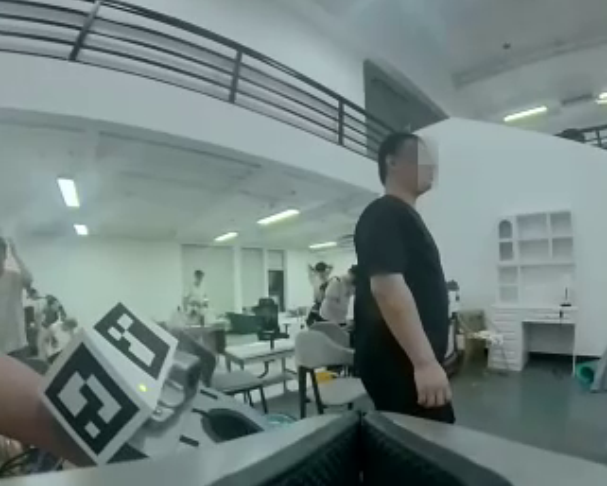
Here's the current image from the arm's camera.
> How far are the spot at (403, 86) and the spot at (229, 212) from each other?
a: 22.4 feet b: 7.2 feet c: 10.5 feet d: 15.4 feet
d
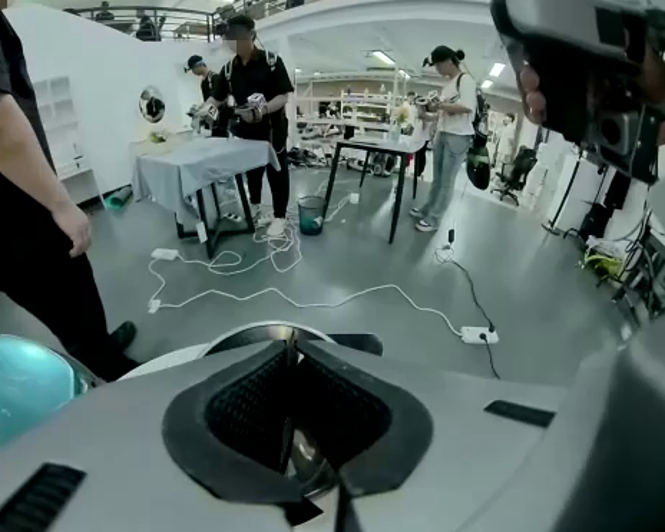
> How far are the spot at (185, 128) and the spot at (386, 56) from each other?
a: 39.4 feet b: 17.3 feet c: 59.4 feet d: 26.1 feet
b
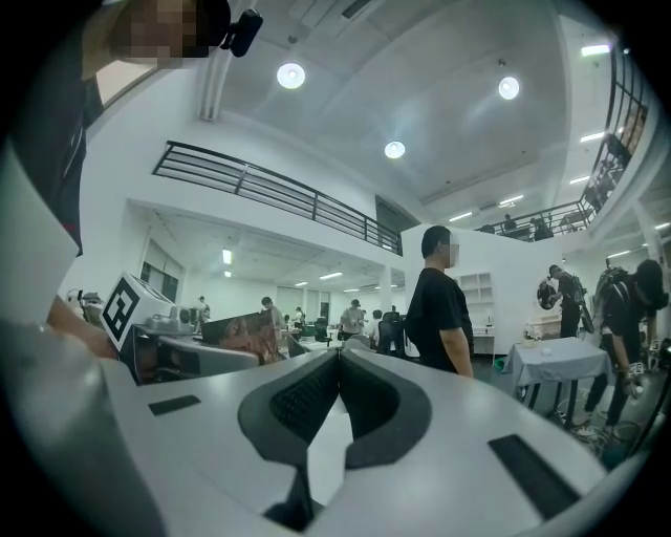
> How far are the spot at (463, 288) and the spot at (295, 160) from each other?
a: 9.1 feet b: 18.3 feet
b
